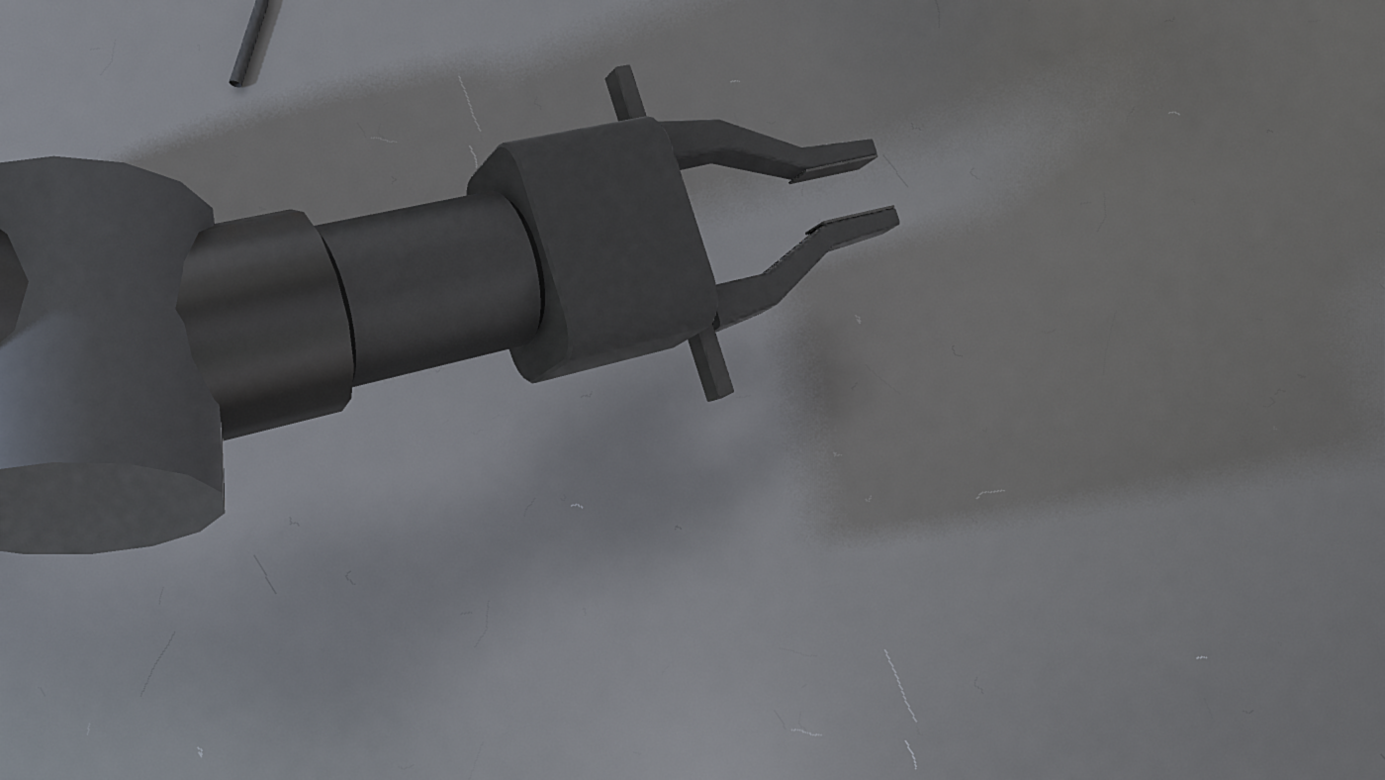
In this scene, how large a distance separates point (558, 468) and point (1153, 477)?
22.4 centimetres

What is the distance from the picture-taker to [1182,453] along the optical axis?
0.639 meters

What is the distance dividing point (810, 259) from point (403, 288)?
14.6 cm

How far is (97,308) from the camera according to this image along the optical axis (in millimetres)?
436

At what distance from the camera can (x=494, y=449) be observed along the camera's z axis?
642 mm

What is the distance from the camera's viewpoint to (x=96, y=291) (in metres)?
0.438

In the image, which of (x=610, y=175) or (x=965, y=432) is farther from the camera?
(x=965, y=432)

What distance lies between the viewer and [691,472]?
0.638 metres

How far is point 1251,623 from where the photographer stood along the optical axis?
61.6 centimetres

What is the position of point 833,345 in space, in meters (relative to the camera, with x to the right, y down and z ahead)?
(0.055, -0.017, 0.656)

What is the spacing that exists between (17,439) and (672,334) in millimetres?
196

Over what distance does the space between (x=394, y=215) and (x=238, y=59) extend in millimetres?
237

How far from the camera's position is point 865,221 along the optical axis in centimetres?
57.6

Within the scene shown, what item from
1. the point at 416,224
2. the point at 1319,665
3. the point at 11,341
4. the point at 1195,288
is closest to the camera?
the point at 11,341

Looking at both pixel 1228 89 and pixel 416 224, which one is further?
pixel 1228 89

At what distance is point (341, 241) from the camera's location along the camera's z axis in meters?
0.486

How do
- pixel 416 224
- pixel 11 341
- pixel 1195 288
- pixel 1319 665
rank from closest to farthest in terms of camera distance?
pixel 11 341
pixel 416 224
pixel 1319 665
pixel 1195 288

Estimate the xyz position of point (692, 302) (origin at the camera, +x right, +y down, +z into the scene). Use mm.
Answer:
(0, -27, 521)

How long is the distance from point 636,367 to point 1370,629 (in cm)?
28.8

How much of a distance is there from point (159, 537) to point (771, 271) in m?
0.209

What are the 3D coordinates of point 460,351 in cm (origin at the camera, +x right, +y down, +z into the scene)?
(-7.0, -1.1, 50.6)

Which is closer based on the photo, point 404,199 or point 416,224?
point 416,224

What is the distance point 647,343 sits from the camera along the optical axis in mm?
528
